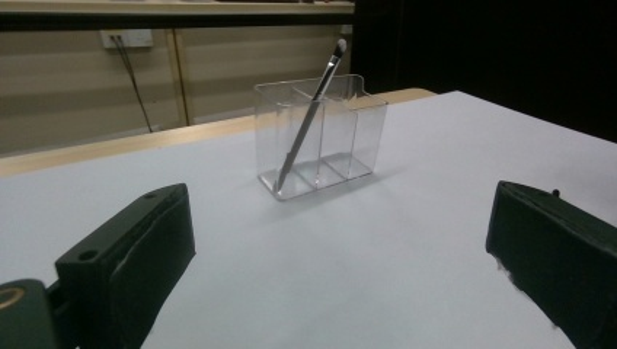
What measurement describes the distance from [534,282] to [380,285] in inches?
6.91

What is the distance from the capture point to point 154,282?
0.231 feet

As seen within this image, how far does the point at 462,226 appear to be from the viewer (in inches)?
11.84

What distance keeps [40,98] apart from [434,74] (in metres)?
1.53

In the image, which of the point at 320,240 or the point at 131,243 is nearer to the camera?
the point at 131,243

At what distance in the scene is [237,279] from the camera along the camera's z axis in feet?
0.76

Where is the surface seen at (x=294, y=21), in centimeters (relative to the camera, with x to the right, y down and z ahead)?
(-5.3, -56.0, 114.8)

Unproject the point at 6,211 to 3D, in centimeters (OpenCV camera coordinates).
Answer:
(-26.9, 3.3, 27.9)

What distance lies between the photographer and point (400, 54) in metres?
1.50

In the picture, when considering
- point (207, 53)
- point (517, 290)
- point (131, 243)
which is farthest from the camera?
point (207, 53)

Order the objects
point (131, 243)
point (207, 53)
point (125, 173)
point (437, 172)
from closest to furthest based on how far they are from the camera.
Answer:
point (131, 243), point (125, 173), point (437, 172), point (207, 53)

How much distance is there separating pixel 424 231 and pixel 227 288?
0.585 feet

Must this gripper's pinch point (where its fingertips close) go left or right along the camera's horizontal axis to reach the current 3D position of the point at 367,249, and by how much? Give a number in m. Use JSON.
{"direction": "right", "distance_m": 0.040}

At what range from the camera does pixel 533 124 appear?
0.54 meters

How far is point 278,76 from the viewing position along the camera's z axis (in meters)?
1.68

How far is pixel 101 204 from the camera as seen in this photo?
0.963ft

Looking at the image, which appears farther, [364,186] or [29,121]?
[29,121]

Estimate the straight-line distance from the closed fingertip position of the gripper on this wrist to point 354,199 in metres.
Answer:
0.22

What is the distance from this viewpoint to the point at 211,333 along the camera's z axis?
197 millimetres

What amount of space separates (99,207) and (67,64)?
1.14m

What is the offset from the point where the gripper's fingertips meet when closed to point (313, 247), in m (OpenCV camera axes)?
(-0.006, 0.054, 0.151)

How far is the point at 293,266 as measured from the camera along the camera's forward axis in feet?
0.81

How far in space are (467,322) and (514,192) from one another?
0.583 feet

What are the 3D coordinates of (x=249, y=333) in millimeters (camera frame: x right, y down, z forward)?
(-38, 101, 198)

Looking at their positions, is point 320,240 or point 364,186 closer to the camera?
point 320,240

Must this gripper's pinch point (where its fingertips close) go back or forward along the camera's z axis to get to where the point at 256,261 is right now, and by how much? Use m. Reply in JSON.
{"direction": "forward", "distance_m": 0.135}

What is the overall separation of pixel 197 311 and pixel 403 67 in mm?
1525
